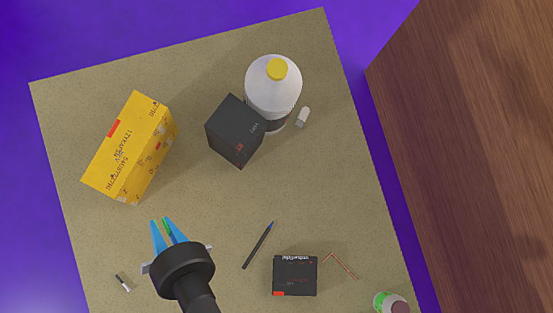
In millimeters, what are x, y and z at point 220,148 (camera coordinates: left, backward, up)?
(95, -1049, 14)

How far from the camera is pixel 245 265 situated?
1.12m

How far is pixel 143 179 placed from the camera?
1.05 m

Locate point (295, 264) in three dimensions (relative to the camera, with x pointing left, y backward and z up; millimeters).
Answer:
(-34, -1105, -194)

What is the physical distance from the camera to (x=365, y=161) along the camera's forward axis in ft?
3.83

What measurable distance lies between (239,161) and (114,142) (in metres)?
0.21

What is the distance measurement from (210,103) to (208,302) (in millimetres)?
467

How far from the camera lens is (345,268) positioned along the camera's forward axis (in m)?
1.13

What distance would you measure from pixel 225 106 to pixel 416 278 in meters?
1.21

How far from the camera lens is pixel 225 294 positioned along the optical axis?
1116 millimetres

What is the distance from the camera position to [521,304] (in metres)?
1.32

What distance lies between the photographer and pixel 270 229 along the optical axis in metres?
1.13

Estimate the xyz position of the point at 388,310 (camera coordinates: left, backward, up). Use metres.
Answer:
(-0.192, -1.039, -0.262)

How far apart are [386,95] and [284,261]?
882mm

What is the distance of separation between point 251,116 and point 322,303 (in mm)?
403

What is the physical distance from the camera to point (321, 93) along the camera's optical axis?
1.18 meters

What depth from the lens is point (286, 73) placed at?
858mm

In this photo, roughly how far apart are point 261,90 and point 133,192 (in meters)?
0.29
